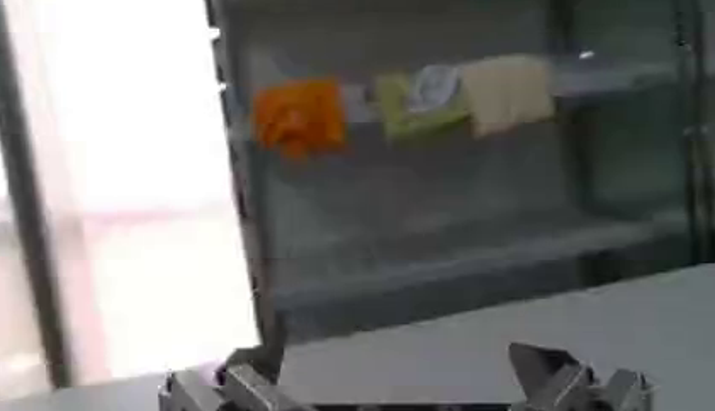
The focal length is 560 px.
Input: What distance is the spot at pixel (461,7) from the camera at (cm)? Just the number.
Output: 159
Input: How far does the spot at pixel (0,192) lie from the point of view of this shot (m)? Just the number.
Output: 1.68
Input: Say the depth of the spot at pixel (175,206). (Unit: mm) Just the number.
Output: 1719
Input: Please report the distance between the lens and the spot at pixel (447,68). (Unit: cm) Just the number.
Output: 120
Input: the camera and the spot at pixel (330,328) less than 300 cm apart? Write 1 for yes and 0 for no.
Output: 1
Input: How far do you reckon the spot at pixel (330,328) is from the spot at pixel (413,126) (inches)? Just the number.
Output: 26
